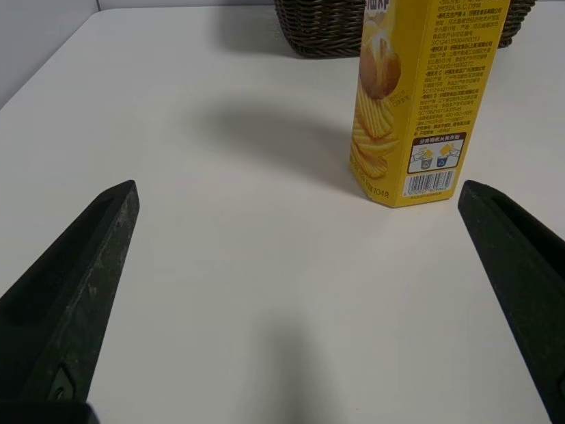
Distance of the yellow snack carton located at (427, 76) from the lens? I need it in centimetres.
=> 22.2 centimetres
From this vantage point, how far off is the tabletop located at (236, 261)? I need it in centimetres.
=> 24.9 centimetres
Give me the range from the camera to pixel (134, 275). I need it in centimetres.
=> 24.0 centimetres
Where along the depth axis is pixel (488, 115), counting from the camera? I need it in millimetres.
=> 368 millimetres
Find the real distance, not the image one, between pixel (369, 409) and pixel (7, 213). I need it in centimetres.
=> 24.6 centimetres
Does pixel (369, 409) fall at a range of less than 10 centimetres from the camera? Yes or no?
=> no
